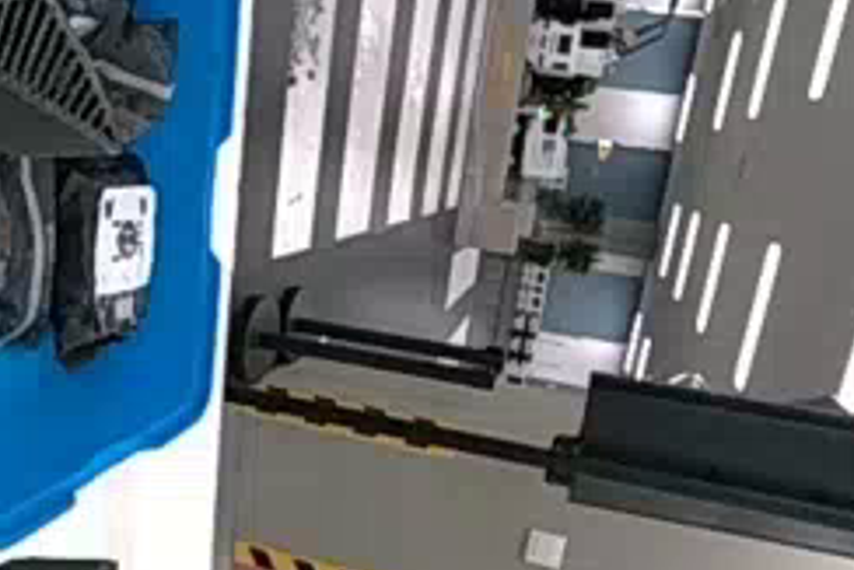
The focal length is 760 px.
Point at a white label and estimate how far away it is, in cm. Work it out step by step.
Position in the image: (127, 204)
Edges: (122, 293), (128, 188)
Apparent span = sqrt((128 - 122)**2 + (293 - 188)**2) = 105 px
True span ~ 6.6 cm
Depth = focal length * true span / apparent span = 760 * 6.6 / 105 = 47.8 cm
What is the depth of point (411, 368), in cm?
266.5
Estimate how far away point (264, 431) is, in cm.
283.0
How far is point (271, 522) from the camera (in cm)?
291.0
